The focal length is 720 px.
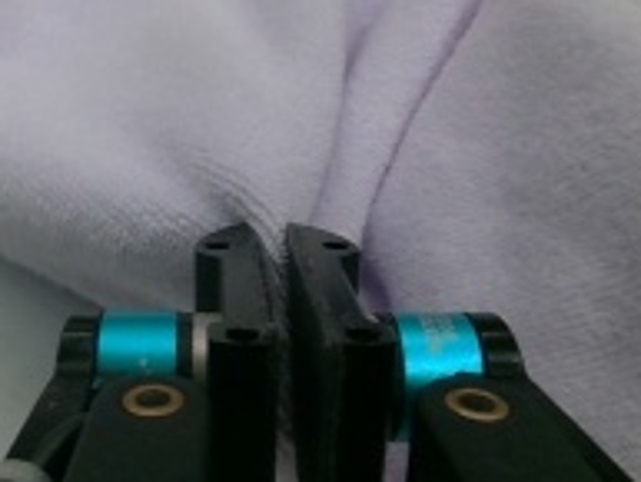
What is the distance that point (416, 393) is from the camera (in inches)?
3.23

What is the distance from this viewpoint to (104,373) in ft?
0.263

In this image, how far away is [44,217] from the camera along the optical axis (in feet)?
0.389

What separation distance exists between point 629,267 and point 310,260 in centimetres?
5.2

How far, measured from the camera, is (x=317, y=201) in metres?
0.142

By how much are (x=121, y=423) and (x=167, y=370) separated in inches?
0.61

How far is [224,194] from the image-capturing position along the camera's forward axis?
0.380ft

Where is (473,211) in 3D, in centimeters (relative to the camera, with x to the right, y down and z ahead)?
(2.7, -0.5, 14.0)

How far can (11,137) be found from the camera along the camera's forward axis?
4.94 inches

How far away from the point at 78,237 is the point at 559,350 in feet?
0.262

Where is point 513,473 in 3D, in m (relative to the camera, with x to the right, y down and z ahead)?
(0.016, 0.020, 0.065)

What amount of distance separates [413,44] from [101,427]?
0.433 ft

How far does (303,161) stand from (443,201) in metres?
0.029

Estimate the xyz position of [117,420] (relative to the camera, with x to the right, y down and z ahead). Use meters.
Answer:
(-0.019, 0.017, 0.066)

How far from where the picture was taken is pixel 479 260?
5.25 inches

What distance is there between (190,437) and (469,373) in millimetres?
33

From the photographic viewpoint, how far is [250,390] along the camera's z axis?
0.080 m

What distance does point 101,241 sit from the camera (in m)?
0.116
